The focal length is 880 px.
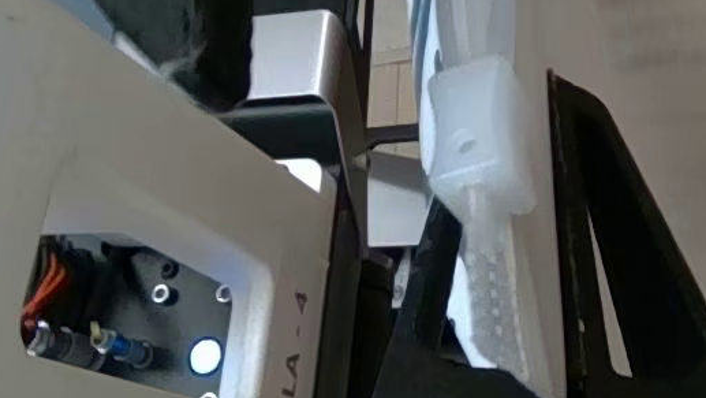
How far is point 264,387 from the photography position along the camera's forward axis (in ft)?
1.296

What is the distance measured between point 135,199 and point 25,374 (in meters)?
0.075

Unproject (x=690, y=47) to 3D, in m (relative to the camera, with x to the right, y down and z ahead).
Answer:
(0.089, -0.039, 0.218)

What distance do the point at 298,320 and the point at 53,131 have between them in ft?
0.603

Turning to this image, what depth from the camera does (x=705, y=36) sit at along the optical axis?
0.714 feet

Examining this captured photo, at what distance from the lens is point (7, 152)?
0.255 meters

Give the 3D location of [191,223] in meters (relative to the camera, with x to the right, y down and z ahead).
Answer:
(-0.059, 0.009, 0.347)

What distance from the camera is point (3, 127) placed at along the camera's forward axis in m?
0.253

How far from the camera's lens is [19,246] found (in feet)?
0.851

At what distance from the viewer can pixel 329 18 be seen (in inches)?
19.05

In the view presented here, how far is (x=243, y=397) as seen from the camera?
389mm

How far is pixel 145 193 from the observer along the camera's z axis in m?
0.318

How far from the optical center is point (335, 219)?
0.467m

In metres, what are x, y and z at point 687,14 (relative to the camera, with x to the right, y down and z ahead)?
(0.090, -0.049, 0.222)
